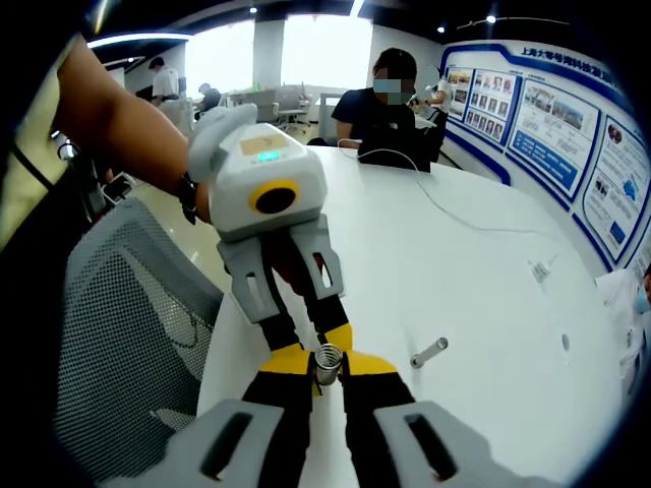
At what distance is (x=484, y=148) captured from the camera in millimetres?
2232

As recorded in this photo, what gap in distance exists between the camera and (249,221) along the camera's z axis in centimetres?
12.5

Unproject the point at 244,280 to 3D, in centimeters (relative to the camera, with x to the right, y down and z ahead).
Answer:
(-5.8, 2.0, 13.8)

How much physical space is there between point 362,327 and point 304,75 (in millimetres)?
4663

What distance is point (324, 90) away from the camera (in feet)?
11.191

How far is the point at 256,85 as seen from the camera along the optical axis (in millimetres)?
3238

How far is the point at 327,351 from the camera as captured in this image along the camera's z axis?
12.0cm

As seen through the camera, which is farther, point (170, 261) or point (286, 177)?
point (170, 261)

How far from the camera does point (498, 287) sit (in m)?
0.281

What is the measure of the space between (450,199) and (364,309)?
0.401m

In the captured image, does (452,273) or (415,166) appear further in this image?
(415,166)

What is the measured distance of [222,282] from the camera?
1.123m

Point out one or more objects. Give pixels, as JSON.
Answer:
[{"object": "grey mesh chair", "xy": [122, 336]}]

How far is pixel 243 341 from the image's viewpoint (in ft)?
0.675

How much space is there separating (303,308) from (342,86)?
4.545m

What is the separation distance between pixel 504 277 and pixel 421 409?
0.388 metres

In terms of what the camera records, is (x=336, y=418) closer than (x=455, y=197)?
Yes

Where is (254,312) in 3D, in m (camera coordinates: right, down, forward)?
(-0.051, 0.042, 0.136)
